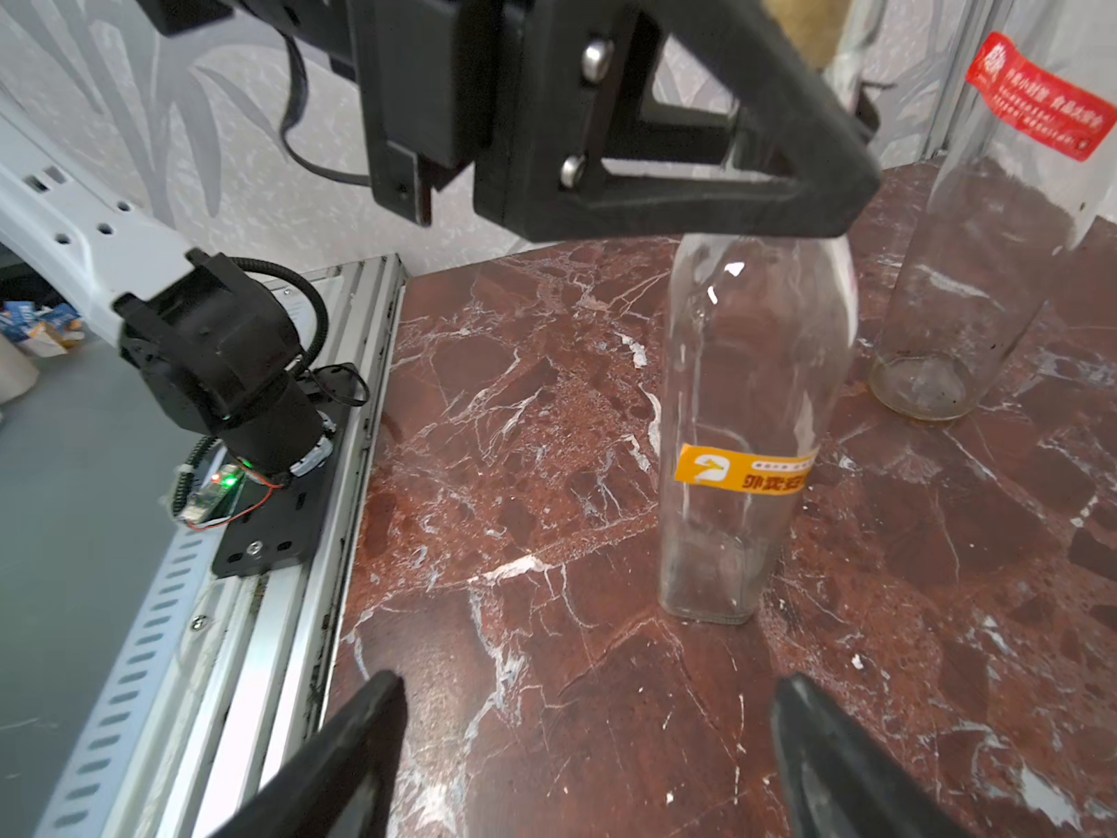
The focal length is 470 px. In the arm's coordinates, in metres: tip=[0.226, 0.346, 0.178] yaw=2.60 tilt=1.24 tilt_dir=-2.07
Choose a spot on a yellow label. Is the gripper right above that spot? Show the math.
Yellow label: at (706, 466)
Where the gripper would land: (637, 818)
Error right in the picture ≈ 0.038 m
Error up in the picture ≈ 0.080 m
Picture right, in the arm's axes = (cos(yaw), sin(yaw)) = (cos(2.60), sin(2.60)) = (-0.857, 0.516)
Picture up, in the arm's axes = (-sin(yaw), cos(yaw)) = (-0.516, -0.857)
Move = error right × picture right + error up × picture up = 0.038 × (-0.857, 0.516) + 0.080 × (-0.516, -0.857) = (-0.074, -0.049) m
Goal = tip + move = (0.226, 0.346) + (-0.074, -0.049) = (0.152, 0.297) m
Length of the move = √((-0.074)² + (-0.049)²) = 0.089 m
Lined up (within 0.02 m)? 0.089 ≥ 0.02, so no
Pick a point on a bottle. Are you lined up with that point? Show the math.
Bottle: at (1032, 161)
Where the gripper would land: (637, 818)
Error right in the picture ≈ 0.209 m
Error up in the picture ≈ 0.207 m
Picture right, in the arm's axes = (cos(yaw), sin(yaw)) = (cos(2.60), sin(2.60)) = (-0.857, 0.516)
Picture up, in the arm's axes = (-sin(yaw), cos(yaw)) = (-0.516, -0.857)
Move = error right × picture right + error up × picture up = 0.209 × (-0.857, 0.516) + 0.207 × (-0.516, -0.857) = (-0.286, -0.070) m
Goal = tip + move = (0.226, 0.346) + (-0.286, -0.070) = (-0.060, 0.276) m
Length of the move = √((-0.286)² + (-0.070)²) = 0.294 m
Lined up (within 0.02 m)? 0.294 ≥ 0.02, so no
